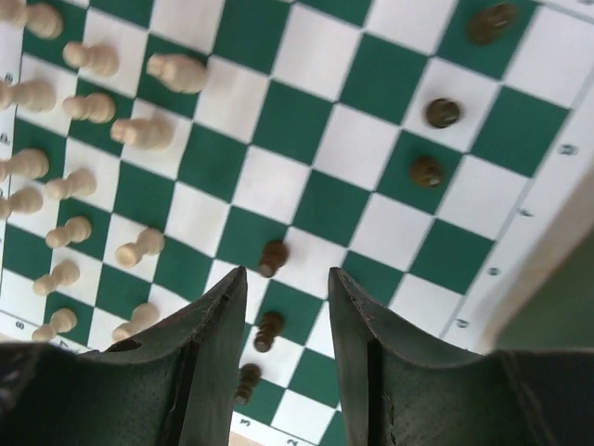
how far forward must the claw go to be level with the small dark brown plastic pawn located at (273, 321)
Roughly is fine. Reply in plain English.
The approach depth from the fingertips to the small dark brown plastic pawn located at (273, 321) is about 2 cm.
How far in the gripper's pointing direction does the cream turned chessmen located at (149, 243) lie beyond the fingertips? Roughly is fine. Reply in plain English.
In the pointing direction, the distance still to close between the jaws and the cream turned chessmen located at (149, 243) is 5 cm.
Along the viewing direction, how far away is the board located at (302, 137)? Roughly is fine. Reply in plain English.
The distance between the camera and the board comes out to 20 cm.
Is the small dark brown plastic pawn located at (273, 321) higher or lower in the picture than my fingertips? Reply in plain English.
The small dark brown plastic pawn located at (273, 321) is lower in the picture.
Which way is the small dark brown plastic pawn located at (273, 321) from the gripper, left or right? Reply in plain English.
In this image, the small dark brown plastic pawn located at (273, 321) sits on the gripper's left.
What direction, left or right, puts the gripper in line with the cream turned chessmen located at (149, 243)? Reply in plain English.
From the hand's current position, the cream turned chessmen located at (149, 243) is to the left.
